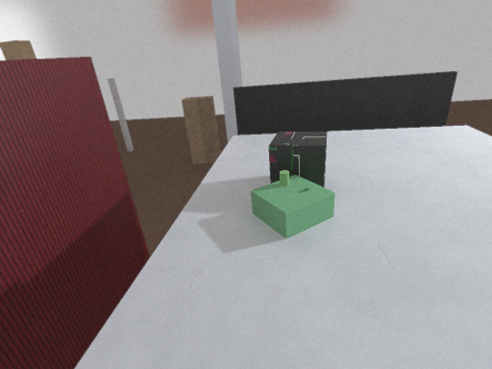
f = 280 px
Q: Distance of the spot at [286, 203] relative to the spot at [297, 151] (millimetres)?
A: 94 millimeters
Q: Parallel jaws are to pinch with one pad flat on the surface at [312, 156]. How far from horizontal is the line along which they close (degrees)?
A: 0°
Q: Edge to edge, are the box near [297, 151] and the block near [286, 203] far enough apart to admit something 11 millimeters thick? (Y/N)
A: N
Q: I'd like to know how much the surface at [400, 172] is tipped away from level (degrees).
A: 0°
